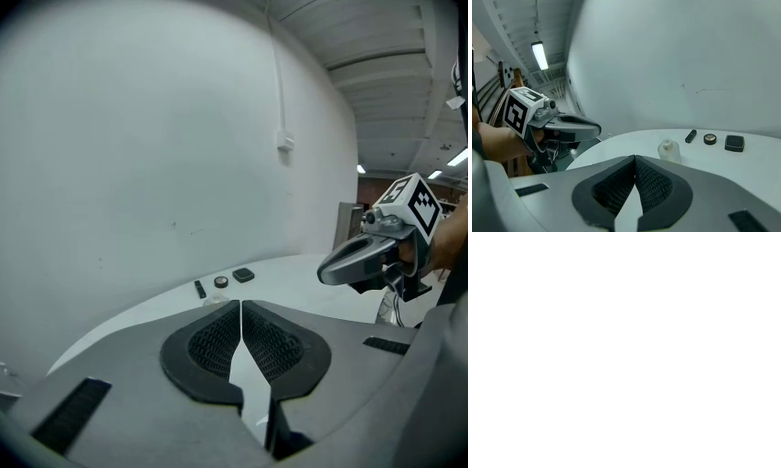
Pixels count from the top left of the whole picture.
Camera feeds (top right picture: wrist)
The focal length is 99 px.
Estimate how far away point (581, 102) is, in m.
2.296
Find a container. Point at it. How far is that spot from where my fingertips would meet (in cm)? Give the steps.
Where the fingertips would meet: at (630, 155), depth ≈ 10.7 cm
Container: at (669, 150), depth ≈ 27.4 cm
Forward = object depth − fingertip depth = 27.4 − 10.7 = 16.7 cm
Right of the fingertips ≈ 10.5 cm
Down from the fingertips ≈ 6.9 cm
Straight-line distance = √(forward² + right² + down²) = √(16.7² + 10.5² + 6.9²) = 20.9 cm
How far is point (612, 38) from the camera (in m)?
0.621
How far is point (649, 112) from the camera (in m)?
0.648
